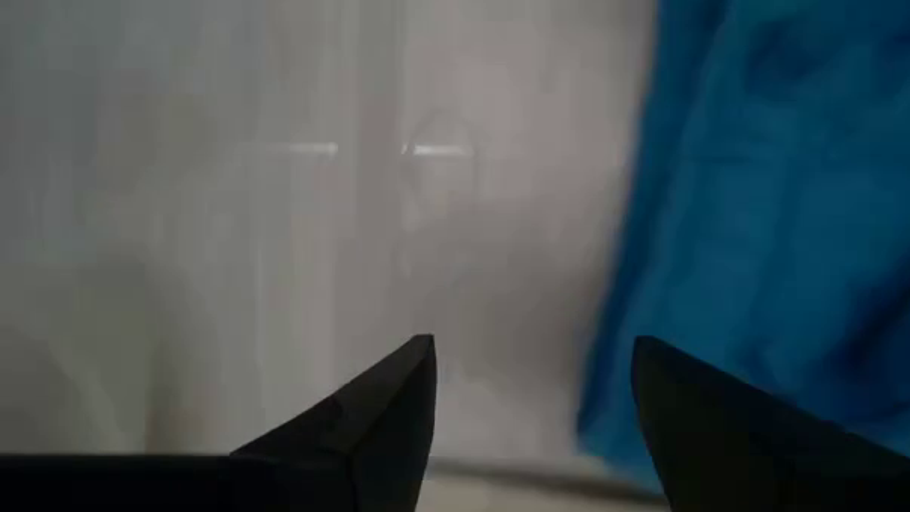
Prompt: The gripper must shift which way to line up with the blue garment at (793,254), left or right? Answer in a sentence.
Response: Measured against the claw, the blue garment at (793,254) lies right.

Prompt: how much further does the gripper need to advance to be level with the blue garment at (793,254)
Answer in a sentence.
Response: To be level with the blue garment at (793,254), the gripper must still advance 1.9 in.

Prompt: I'm the arm. In my wrist camera, how far is the blue garment at (793,254) above or below where I'm pointing? Answer in a sentence.
Response: The vertical component of the blue garment at (793,254)'s offset from the gripper axis, in the wrist image, is 0.3 in up.

